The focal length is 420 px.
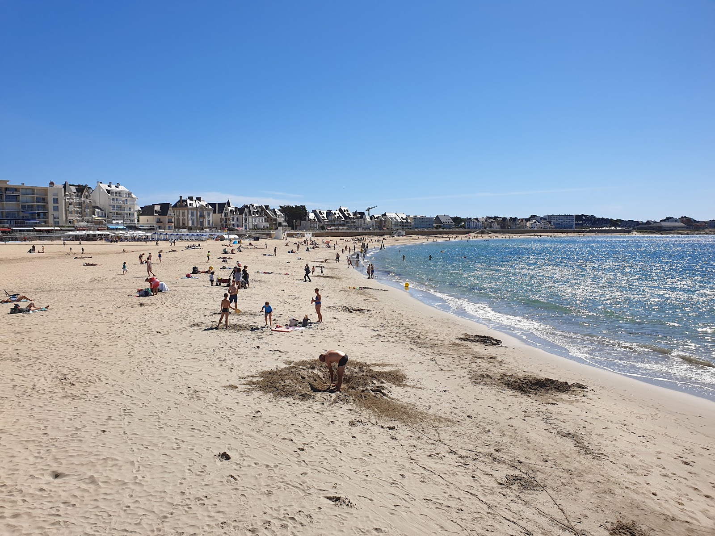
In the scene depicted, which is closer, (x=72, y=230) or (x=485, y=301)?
(x=485, y=301)

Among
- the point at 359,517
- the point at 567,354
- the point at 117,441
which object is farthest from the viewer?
the point at 567,354

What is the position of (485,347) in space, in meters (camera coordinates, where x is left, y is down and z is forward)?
(-4.31, 2.68, 14.27)

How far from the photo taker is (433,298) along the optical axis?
2597cm

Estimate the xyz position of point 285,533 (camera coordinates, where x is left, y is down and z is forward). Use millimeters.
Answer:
(824, 3052, 4855)

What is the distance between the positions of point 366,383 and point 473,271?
3680 centimetres

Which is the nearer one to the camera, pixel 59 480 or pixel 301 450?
pixel 59 480

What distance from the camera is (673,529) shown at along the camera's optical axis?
5.48m

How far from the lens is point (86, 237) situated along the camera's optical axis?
71.0 meters

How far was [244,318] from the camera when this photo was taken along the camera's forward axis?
627 inches

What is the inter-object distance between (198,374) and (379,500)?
578cm

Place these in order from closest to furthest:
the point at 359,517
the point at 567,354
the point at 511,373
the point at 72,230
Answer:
1. the point at 359,517
2. the point at 511,373
3. the point at 567,354
4. the point at 72,230

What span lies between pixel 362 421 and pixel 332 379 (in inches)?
68.6

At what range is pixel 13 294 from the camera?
742 inches

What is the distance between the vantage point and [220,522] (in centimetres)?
495

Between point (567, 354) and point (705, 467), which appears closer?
point (705, 467)

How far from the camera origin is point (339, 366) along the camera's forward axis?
920cm

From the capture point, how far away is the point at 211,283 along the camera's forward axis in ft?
78.4

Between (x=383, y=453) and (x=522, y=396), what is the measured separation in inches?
179

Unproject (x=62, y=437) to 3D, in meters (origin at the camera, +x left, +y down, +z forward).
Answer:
(4.60, 2.65, 6.59)

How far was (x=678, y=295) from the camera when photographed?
1156 inches

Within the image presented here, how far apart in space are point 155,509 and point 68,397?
439cm

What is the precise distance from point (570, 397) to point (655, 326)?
492 inches
